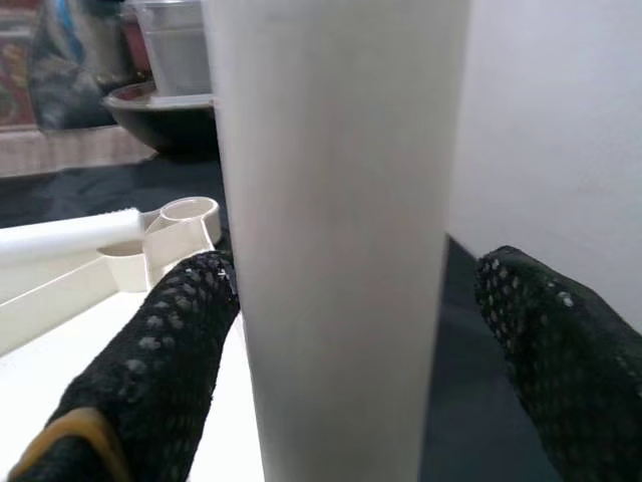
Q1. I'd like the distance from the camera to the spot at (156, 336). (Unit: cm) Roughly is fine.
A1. About 6 centimetres

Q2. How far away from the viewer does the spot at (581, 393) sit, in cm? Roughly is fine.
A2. About 6 centimetres

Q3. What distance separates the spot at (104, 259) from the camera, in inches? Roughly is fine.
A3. About 12 inches

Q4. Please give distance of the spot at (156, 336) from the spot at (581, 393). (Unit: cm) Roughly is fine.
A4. About 7 centimetres

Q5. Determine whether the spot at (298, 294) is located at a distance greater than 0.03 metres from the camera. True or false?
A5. True

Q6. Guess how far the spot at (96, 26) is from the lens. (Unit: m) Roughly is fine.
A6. About 0.82 metres

